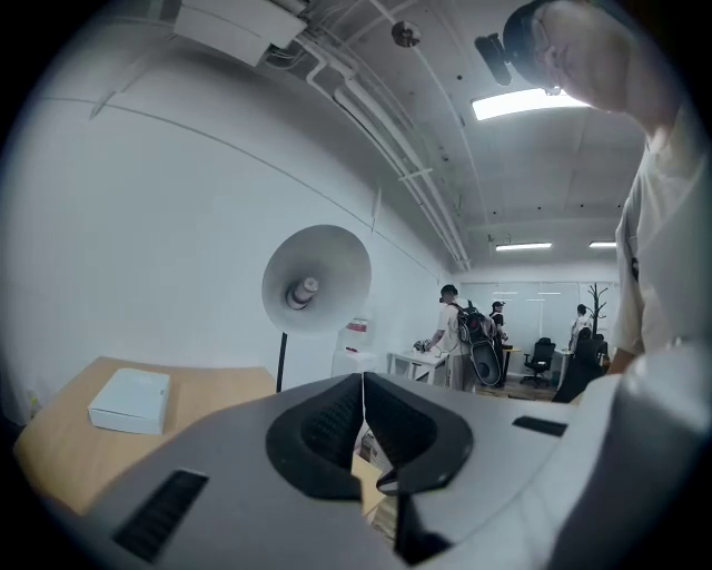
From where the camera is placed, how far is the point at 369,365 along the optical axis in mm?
1321

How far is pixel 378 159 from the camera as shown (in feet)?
6.466

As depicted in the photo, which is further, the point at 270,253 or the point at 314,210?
the point at 314,210

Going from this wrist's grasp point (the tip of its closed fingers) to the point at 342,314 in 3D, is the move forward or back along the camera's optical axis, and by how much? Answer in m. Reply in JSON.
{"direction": "forward", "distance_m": 0.151}

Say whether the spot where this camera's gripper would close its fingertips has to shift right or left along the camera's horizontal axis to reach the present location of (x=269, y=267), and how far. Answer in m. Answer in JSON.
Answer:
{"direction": "left", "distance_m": 0.107}

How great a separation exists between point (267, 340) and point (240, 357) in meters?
0.204

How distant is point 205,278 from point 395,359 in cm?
205.0

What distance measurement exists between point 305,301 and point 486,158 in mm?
3478

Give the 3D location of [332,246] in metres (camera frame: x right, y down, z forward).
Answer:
(-0.034, -0.052, 0.213)

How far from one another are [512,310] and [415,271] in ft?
11.324

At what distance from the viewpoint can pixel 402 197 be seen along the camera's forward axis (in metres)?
2.418

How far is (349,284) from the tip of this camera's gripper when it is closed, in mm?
153

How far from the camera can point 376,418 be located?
81 mm

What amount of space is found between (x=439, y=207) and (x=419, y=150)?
0.809 meters

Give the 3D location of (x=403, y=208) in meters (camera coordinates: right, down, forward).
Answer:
(0.699, -1.202, 2.416)

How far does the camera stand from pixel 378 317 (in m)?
1.910

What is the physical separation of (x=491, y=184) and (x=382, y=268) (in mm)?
2905

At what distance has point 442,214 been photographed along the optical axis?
2.395 m

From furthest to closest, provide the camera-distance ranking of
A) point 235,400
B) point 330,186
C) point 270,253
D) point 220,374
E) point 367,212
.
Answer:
point 367,212, point 330,186, point 270,253, point 220,374, point 235,400

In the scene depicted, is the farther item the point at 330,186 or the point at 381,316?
the point at 381,316

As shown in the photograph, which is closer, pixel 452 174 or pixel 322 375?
pixel 322 375

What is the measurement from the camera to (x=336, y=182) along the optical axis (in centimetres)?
143.5

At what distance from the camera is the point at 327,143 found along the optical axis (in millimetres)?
1335

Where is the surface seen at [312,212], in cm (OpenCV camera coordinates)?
(-36.8, -59.3, 124.9)

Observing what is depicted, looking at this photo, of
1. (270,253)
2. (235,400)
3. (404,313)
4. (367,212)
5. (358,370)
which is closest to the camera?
(235,400)

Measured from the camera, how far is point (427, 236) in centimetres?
322.3

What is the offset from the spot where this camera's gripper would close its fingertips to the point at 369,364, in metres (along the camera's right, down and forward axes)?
(0.090, 0.603, 1.212)
